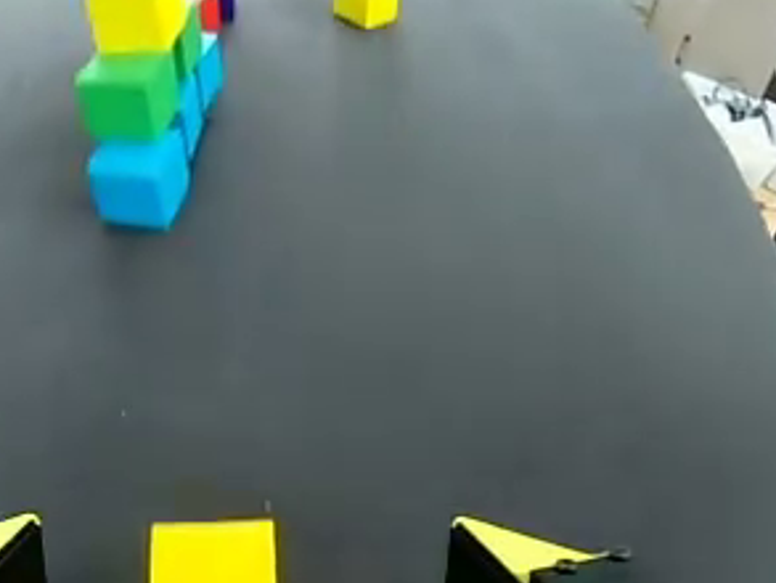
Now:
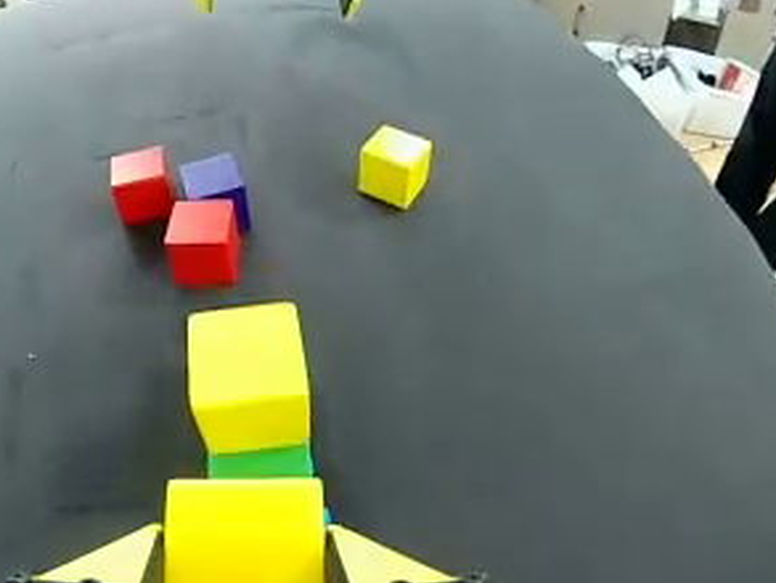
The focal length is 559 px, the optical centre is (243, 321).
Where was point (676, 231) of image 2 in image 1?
[637, 111]
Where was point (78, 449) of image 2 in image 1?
[35, 119]
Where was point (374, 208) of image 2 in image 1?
[343, 27]
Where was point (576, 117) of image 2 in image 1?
[571, 22]
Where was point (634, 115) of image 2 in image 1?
[636, 39]
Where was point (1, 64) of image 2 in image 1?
out of view
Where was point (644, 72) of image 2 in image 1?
[736, 115]
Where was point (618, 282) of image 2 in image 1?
[549, 114]
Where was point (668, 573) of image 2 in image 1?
[524, 331]
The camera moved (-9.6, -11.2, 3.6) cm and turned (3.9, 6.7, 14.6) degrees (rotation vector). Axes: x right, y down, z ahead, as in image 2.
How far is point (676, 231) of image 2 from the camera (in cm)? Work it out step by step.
Match in image 1: (637, 111)
Lens distortion: too large to triangulate
Estimated depth ≈ 27.2 cm
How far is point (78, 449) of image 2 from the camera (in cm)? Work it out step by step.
Match in image 1: (35, 119)
Lens distortion: too large to triangulate
Estimated depth ≈ 23.2 cm
